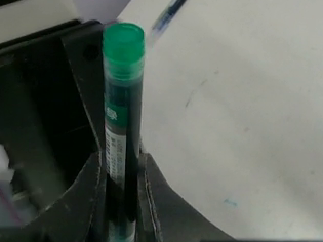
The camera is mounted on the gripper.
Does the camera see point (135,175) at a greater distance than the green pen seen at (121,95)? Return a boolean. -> True
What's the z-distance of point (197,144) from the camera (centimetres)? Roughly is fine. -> About 49 cm from the camera.
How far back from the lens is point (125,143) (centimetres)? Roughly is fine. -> The camera is 11 cm from point (125,143).
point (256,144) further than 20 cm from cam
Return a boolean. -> True
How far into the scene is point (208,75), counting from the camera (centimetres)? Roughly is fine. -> About 52 cm.
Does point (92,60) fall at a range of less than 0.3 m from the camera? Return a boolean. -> True
